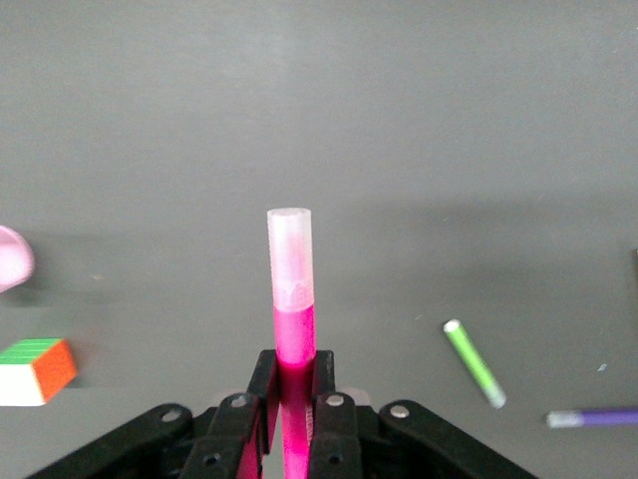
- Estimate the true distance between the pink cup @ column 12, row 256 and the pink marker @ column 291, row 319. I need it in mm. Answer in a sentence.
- The distance separating the pink cup @ column 12, row 256 and the pink marker @ column 291, row 319 is roughly 481 millimeters.
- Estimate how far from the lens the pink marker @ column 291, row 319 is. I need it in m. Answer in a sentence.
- From the viewpoint of this photo, the pink marker @ column 291, row 319 is 0.139 meters away.
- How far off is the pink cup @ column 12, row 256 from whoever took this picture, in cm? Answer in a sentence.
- The pink cup @ column 12, row 256 is at a depth of 45.8 centimeters.
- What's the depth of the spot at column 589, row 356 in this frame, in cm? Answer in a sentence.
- Along the camera's viewing axis, the spot at column 589, row 356 is 46.0 centimeters out.
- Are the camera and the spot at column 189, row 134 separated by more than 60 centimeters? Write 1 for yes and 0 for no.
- 0
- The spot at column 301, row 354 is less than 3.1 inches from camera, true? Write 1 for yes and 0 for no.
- 0
